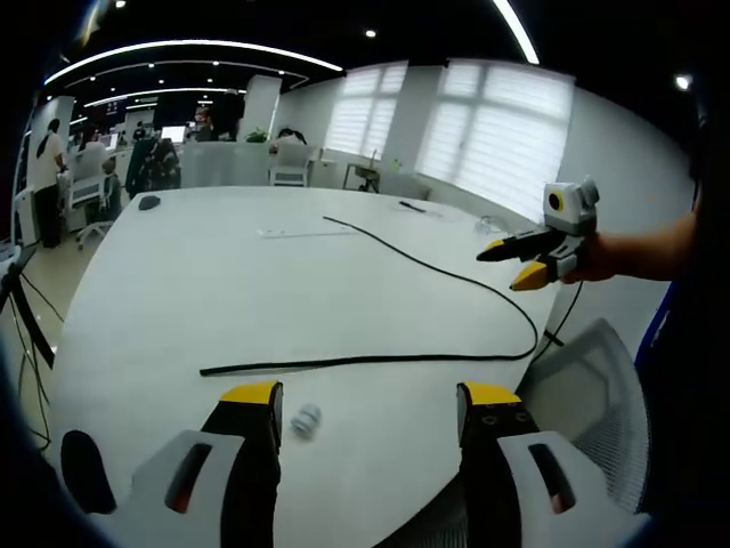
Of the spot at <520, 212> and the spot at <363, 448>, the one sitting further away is the spot at <520, 212>.
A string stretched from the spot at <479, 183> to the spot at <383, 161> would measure 161 cm.
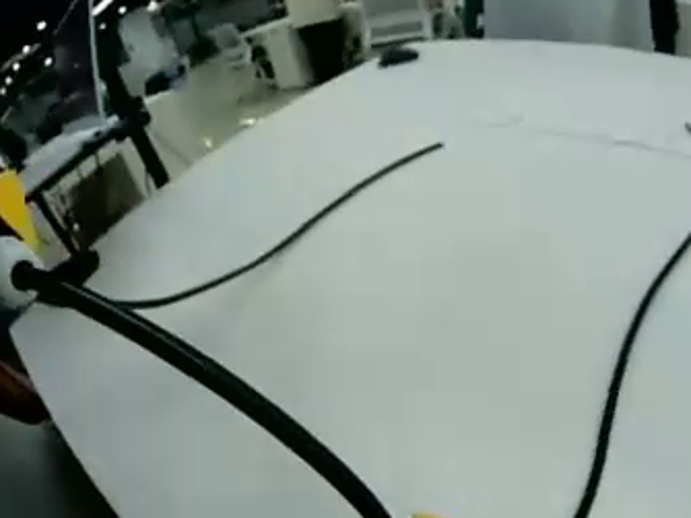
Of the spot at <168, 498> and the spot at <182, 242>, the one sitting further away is the spot at <182, 242>.
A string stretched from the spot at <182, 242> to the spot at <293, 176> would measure 16 cm.
